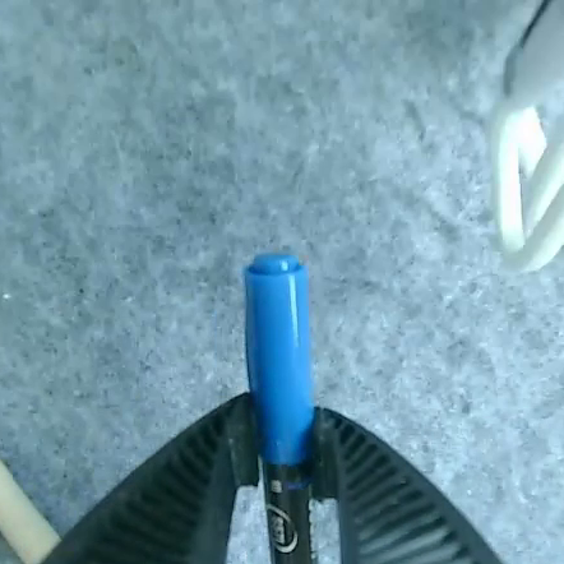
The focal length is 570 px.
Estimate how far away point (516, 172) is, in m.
0.18
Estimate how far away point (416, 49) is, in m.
0.18
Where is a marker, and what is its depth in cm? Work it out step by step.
Location: (277, 319)
Endpoints: (259, 434), (310, 432)
Size in pixels = sqrt((310 - 259)**2 + (434 - 432)**2) = 51 px
Actual size ~ 1.1 cm
Distance = focal length * actual size / size in pixels = 570 * 1.1 / 51 = 12.3 cm
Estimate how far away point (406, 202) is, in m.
0.18
